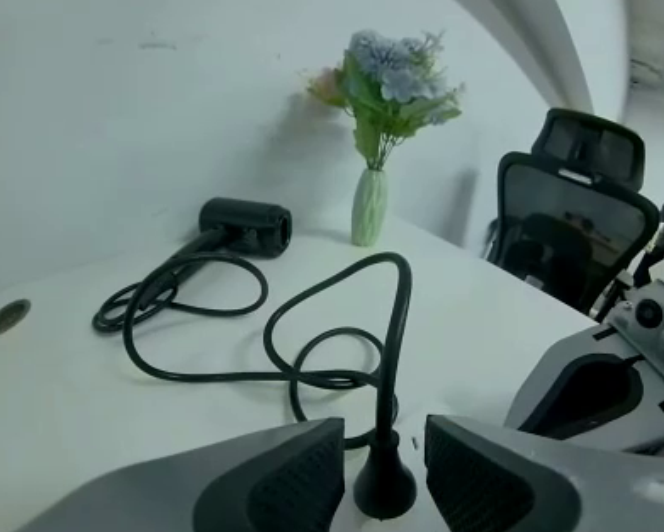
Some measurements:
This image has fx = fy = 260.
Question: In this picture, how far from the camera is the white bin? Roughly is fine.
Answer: Not in frame

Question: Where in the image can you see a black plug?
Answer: 384,493

